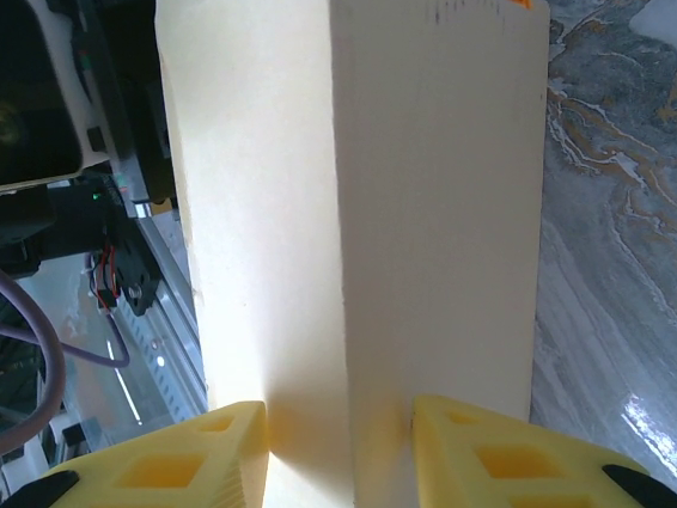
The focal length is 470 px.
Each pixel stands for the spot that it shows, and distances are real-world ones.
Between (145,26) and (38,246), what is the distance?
32.3 cm

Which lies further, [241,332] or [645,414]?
[645,414]

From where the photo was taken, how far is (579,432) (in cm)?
15.8

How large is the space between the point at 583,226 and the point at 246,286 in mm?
108

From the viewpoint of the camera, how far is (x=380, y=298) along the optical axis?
0.267 feet

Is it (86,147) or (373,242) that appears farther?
(86,147)

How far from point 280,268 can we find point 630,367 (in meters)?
0.119

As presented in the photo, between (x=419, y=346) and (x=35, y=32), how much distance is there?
0.367ft

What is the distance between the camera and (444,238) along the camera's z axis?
9.8 cm

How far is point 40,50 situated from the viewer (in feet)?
0.349

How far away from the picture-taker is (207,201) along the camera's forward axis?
92 millimetres

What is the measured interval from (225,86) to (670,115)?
0.114 m

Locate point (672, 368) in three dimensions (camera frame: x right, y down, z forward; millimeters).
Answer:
(95, 33, 133)

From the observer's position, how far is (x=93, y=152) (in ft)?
0.439

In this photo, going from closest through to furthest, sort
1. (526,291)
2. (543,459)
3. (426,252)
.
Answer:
1. (543,459)
2. (426,252)
3. (526,291)

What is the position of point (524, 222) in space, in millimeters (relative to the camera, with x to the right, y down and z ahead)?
(55, -9, 139)

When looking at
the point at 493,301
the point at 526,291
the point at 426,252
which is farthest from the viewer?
the point at 526,291

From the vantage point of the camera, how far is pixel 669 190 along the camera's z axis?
125 millimetres

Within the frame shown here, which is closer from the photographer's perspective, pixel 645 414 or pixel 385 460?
pixel 385 460

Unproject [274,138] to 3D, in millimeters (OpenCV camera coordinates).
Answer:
(-11, -19, 76)

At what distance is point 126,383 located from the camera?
0.519 meters

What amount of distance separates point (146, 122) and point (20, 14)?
0.119 ft

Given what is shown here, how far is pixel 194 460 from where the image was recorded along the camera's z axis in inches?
2.80
